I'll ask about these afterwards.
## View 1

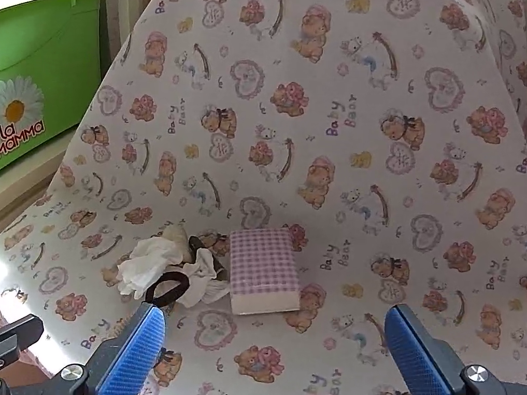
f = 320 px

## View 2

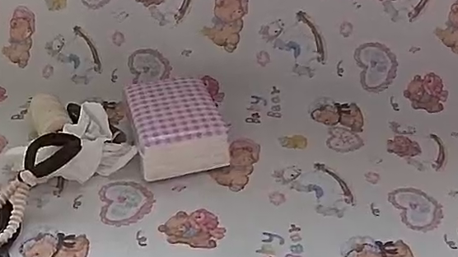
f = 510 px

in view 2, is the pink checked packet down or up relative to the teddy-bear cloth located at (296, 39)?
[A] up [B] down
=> B
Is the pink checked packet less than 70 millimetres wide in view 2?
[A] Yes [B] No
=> A
